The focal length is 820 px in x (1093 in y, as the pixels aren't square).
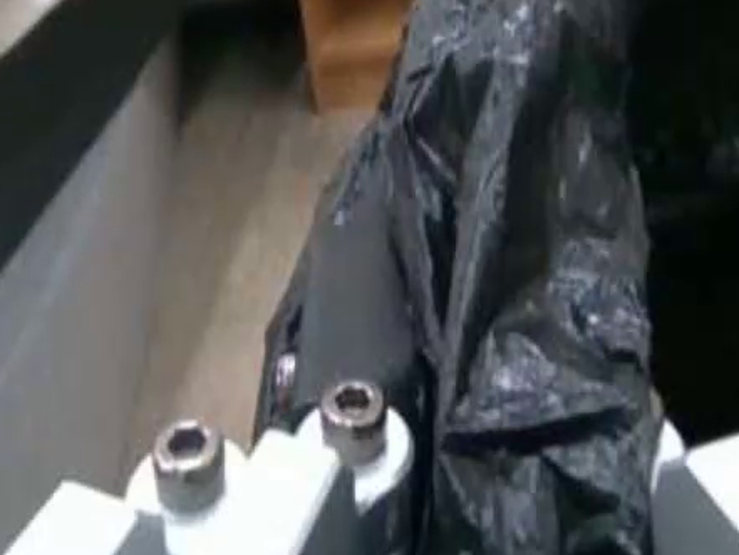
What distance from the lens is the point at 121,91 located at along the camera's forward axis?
2.371 feet

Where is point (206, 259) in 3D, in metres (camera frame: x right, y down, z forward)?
(-0.183, -0.016, 0.917)

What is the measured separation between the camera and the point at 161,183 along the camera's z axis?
2.837 ft

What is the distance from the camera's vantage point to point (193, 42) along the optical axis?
1.43m

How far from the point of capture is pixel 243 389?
2.469 feet

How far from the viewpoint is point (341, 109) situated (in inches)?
44.39

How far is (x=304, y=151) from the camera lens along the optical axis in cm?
105.9

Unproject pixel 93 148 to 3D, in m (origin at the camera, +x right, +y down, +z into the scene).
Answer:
(-0.227, -0.080, 0.667)

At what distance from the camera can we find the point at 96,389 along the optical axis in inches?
24.00

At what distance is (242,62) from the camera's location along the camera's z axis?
1324 mm

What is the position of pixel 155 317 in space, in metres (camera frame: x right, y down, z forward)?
(-0.225, 0.031, 0.858)

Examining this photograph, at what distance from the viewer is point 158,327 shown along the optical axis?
0.85 meters
